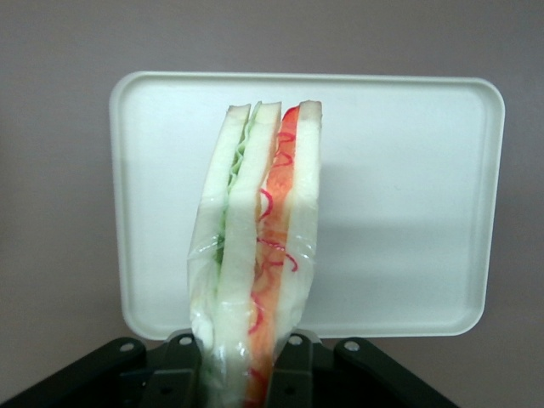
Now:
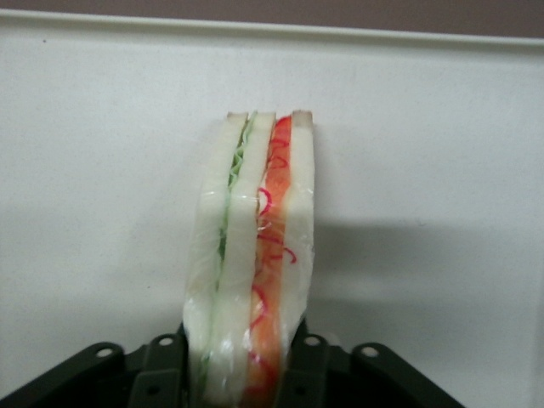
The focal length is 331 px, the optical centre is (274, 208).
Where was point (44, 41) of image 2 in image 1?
[177, 87]
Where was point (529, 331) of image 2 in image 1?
[465, 251]
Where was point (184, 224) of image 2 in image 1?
hidden
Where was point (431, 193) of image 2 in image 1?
[405, 170]
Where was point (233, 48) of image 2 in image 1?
[286, 87]
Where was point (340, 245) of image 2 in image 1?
[351, 202]
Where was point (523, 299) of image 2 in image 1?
[461, 232]
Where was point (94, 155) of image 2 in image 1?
[205, 153]
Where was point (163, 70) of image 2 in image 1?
[246, 101]
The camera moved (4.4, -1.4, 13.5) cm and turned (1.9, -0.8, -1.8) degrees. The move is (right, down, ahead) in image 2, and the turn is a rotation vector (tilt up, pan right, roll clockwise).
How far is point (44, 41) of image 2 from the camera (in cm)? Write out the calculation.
In image 1: (177, 87)
Lens distortion: small
Corrected for the turn = (177, 87) rotated by (-1.9, 0.8, 1.8) degrees = (187, 97)
Parallax in x = 187 - 44 = 143 px
Pixels from centre = 187 - 274 = -87 px
Depth = (focal length * move right - pixels from centre * move ahead) / parallax = (331 * 4.4 - (-87) * 13.5) / 143 = (1456.4 - (-1174.5)) / 143 = 2630.9 / 143 = 18.4 cm
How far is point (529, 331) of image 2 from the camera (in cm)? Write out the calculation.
In image 1: (465, 251)
Lens distortion: small
Corrected for the turn = (465, 251) rotated by (-1.9, 0.8, 1.8) degrees = (471, 269)
Parallax in y = 269 - 331 = -62 px
Pixels from centre = 269 - 208 = 61 px
Depth = (focal length * move down - pixels from centre * move ahead) / parallax = (331 * (-1.4) - 61 * 13.5) / (-62) = (-463.4 - 823.5) / (-62) = -1286.9 / (-62) = 20.8 cm
